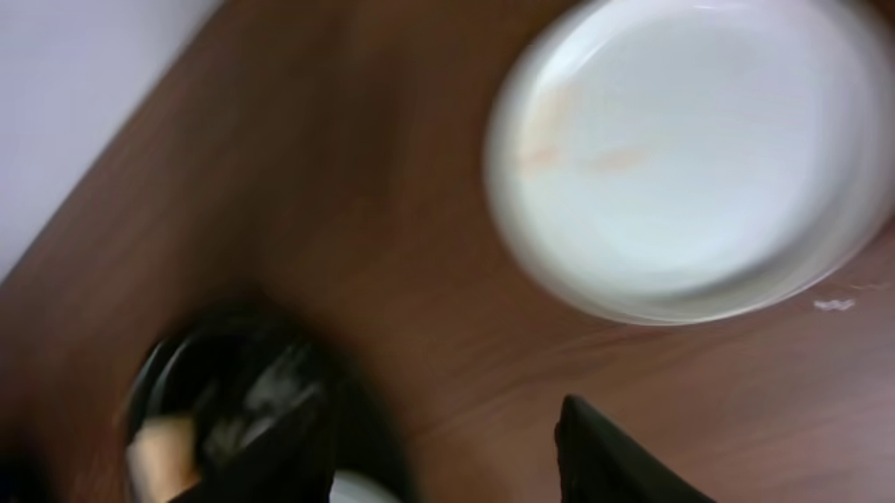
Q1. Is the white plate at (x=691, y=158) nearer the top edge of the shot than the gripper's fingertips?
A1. Yes.

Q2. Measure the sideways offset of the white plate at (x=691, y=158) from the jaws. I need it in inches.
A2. 5.4 inches right to line up with the white plate at (x=691, y=158).

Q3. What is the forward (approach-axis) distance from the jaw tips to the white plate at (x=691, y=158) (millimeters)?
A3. Looks like 181 millimeters.

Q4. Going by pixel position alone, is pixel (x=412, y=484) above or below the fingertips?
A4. In the frame, pixel (x=412, y=484) is below the fingertips.

